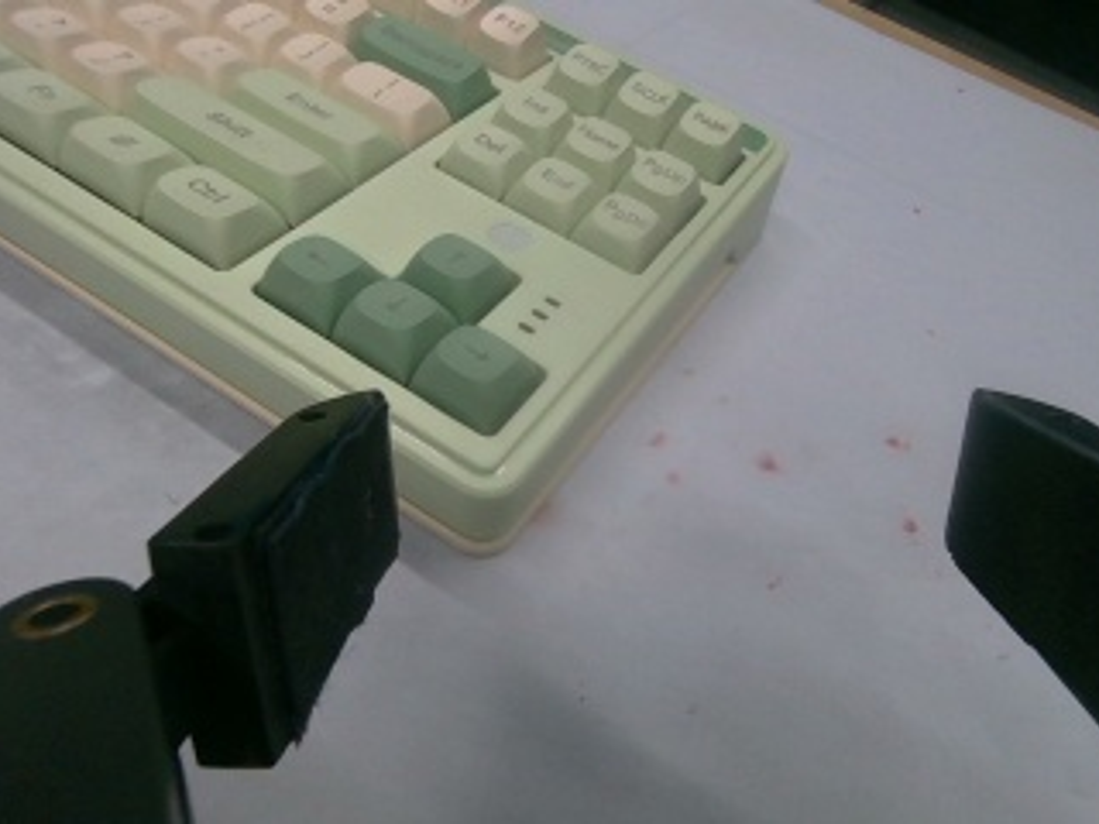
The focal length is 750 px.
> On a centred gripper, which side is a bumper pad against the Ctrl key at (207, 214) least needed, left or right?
right
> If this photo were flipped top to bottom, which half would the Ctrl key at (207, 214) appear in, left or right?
left
